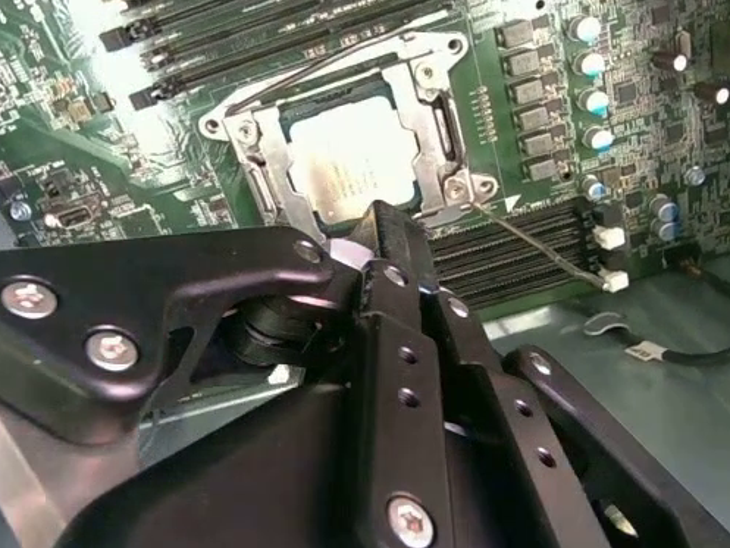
- Does point (644,11) appear closer to the camera than point (456,491) in this picture?
[A] No [B] Yes
- [A]
- Say whether point (485,362) is located less than 10 inches from the camera that shot this.
[A] Yes [B] No
- [A]
- How distant is point (96,60) from point (453,438)?
[A] 15 inches [B] 8 inches [C] 4 inches
- [B]
- Depth check: is point (96,60) in front of point (360,417) from the camera's point of view?
[A] Yes [B] No
- [B]
- Between point (119,81) and point (453,438), what's closest to the camera?
[A] point (119,81) [B] point (453,438)
- [B]
- How far off is point (644,11) from point (360,417)?
[A] 5 inches [B] 8 inches [C] 2 inches [D] 3 inches
- [B]
- How far is point (119,81) from point (456,491)?
[A] 16 inches [B] 8 inches
- [B]
